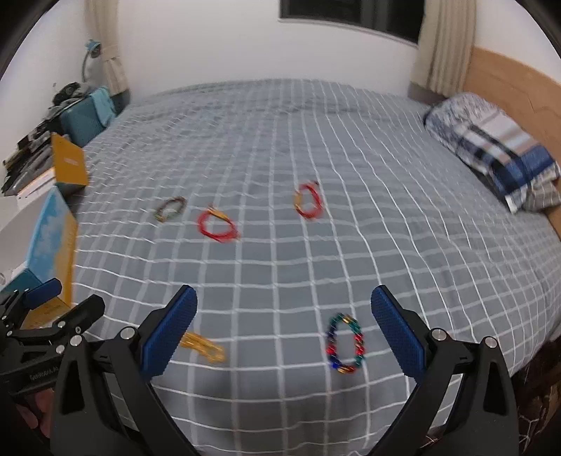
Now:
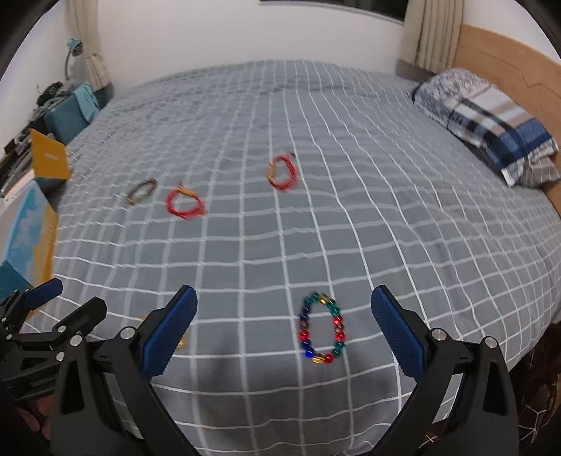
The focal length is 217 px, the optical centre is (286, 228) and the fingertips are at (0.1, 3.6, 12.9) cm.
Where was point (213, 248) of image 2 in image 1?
[247, 271]
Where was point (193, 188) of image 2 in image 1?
[224, 211]
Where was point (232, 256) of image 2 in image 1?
[266, 279]
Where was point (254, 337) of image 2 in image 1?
[288, 352]
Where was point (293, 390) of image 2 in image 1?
[321, 395]
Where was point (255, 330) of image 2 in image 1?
[290, 345]
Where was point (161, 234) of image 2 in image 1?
[195, 254]
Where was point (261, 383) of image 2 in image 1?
[295, 391]
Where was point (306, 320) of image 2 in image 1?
[333, 337]
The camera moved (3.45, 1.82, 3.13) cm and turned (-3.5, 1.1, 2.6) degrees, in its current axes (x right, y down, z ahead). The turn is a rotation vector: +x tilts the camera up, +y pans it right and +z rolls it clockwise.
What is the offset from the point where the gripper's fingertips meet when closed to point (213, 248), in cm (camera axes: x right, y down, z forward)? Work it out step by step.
In image 1: (247, 271)
Lens distortion: too large to triangulate
Depth ≈ 25.1 cm
Right of the camera ≈ -8.9 cm
Down from the camera ≈ 2.4 cm
Offset = (right, down, depth) - fingertips = (-8.9, 2.4, 25.1) - (0.1, 3.6, 12.9) = (-9.0, -1.2, 12.2) cm
Is that point where the fingertips would close? no
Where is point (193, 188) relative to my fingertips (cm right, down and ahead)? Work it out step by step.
In image 1: (224, 211)
Lens distortion: too large to triangulate
Depth ≈ 31.6 cm
Right of the camera ≈ -14.8 cm
Down from the camera ≈ -6.3 cm
Offset = (right, down, depth) - fingertips = (-14.8, -6.3, 31.6) - (0.1, 3.6, 12.9) = (-14.9, -9.9, 18.7) cm
Is that point where the fingertips would close? no
